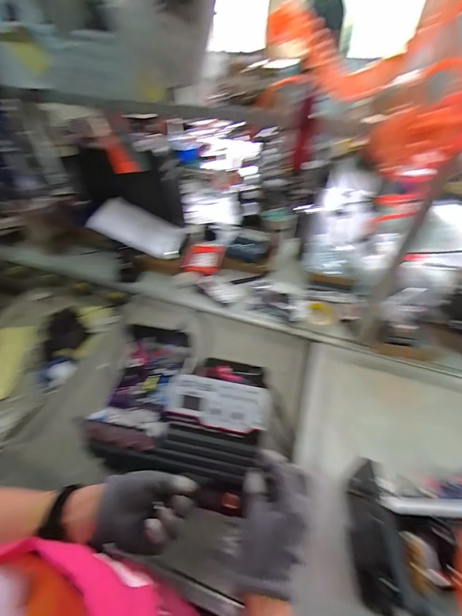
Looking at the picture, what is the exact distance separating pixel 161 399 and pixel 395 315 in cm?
65.2

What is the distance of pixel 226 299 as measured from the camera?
3.134ft

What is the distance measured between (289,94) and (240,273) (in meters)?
0.576

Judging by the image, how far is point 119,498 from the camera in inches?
13.53

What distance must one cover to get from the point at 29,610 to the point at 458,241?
5.575 ft

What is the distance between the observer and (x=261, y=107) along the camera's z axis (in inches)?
37.22

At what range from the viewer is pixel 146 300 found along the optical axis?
0.968 m

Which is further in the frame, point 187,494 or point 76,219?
point 76,219

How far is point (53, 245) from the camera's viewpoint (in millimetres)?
1100

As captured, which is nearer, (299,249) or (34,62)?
(34,62)

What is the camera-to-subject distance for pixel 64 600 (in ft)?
0.762

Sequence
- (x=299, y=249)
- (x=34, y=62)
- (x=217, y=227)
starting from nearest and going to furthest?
1. (x=34, y=62)
2. (x=299, y=249)
3. (x=217, y=227)

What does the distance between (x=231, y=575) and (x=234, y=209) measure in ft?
4.117

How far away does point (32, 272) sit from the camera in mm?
1071

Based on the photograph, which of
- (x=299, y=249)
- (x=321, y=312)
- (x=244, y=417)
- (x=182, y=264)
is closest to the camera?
(x=244, y=417)

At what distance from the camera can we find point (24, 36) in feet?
1.821

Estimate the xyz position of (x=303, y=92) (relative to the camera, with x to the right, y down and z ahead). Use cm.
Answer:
(22.1, -65.8, 87.5)

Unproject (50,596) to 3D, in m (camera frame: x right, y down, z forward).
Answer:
(-0.144, 0.230, 0.228)

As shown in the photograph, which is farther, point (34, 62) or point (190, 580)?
point (34, 62)

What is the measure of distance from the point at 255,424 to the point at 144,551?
7.80 inches

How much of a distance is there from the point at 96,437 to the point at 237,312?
1.751 feet

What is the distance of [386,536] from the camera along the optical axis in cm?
46.2

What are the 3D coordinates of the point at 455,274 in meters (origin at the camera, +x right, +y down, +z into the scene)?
(0.649, -0.096, 0.828)
